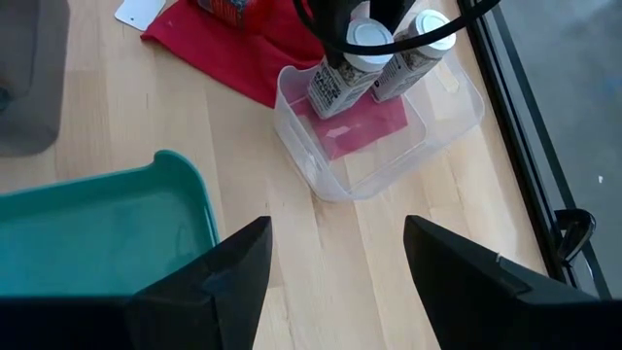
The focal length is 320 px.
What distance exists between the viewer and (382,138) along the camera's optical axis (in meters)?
0.39

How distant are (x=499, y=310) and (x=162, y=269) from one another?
293 millimetres

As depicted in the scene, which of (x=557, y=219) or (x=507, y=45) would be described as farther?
(x=507, y=45)

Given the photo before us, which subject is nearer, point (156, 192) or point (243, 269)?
point (243, 269)

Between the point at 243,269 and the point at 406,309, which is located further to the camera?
the point at 406,309

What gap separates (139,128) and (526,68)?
2.24 meters

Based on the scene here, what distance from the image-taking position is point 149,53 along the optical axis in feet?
1.11

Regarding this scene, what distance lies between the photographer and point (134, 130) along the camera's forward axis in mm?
316

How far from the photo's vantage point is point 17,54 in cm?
29.9

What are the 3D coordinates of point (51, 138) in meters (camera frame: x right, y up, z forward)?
(-0.238, 0.035, 0.287)

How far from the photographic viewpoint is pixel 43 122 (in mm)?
268

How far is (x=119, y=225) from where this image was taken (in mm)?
289

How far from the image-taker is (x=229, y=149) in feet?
1.10

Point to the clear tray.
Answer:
(389, 146)

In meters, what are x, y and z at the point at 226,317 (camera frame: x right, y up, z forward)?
(-0.017, -0.028, 0.063)

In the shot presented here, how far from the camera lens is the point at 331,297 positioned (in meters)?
0.33

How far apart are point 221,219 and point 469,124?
344mm

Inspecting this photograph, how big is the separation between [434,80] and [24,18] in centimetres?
47.0
